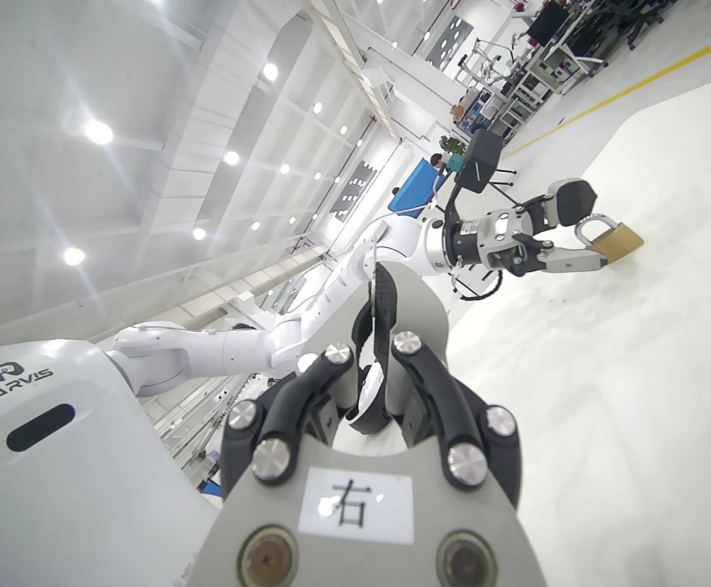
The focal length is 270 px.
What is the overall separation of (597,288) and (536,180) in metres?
3.161

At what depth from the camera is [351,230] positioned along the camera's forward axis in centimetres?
616.0

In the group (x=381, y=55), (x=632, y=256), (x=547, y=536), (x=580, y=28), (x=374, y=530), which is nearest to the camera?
(x=374, y=530)

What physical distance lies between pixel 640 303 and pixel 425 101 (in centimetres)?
564.8

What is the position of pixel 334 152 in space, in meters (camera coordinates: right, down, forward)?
(-0.453, -2.805, 5.808)

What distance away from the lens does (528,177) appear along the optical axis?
3.003m

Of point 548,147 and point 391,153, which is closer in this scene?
point 548,147

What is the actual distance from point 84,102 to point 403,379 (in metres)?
3.629

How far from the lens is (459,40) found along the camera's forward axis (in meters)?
5.052

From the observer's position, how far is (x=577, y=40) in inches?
117.14

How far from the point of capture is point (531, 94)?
165.77 inches

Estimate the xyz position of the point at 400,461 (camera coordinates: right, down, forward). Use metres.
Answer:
(0.011, 0.044, 0.062)

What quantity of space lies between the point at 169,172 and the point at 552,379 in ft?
13.200

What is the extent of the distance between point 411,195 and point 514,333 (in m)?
1.711

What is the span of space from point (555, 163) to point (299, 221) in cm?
510.0

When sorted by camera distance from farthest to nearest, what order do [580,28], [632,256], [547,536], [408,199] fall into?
[580,28] > [408,199] > [632,256] > [547,536]

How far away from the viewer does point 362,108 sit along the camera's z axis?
5772mm

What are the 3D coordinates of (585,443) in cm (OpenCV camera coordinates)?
(18.4, 13.2, 19.2)

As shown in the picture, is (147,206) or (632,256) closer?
(632,256)

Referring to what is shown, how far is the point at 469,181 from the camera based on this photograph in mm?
264

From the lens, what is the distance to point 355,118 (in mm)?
5781

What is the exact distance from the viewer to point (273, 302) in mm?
6347

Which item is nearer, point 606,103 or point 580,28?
point 606,103
